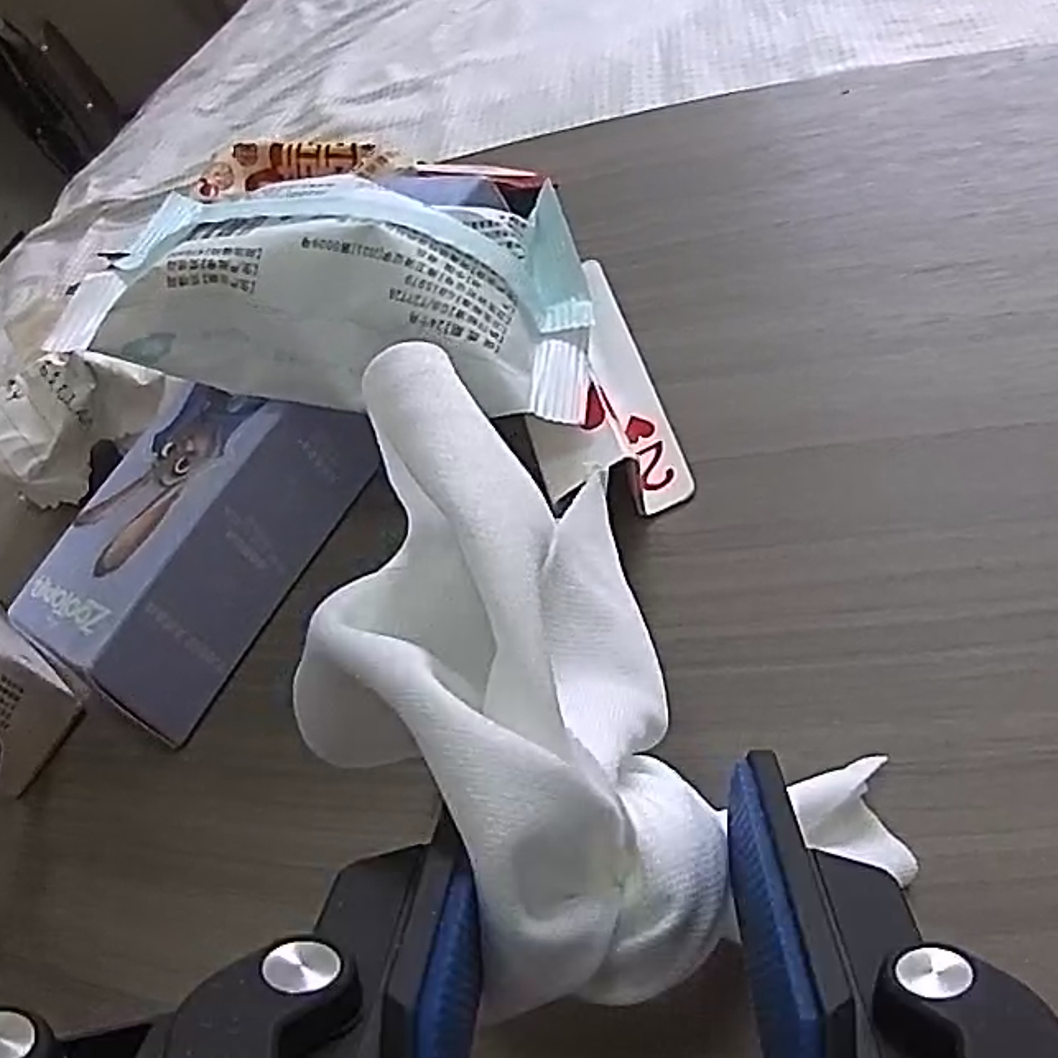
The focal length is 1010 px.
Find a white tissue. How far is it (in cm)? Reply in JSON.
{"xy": [492, 654], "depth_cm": 11.2}
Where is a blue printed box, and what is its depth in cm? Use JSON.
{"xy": [199, 533], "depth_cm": 19.0}
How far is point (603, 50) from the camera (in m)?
0.555
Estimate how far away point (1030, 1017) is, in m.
0.069
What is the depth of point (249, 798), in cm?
18.1
